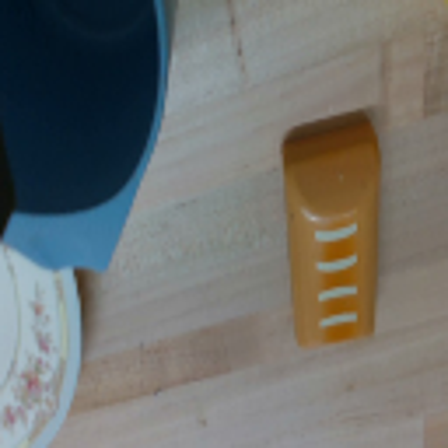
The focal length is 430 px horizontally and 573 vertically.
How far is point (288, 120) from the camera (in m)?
0.217
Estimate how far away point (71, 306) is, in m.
0.237
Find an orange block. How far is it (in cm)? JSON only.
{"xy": [330, 169], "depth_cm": 21.2}
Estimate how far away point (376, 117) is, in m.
0.219
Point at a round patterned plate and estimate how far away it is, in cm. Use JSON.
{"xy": [40, 313], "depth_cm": 24.3}
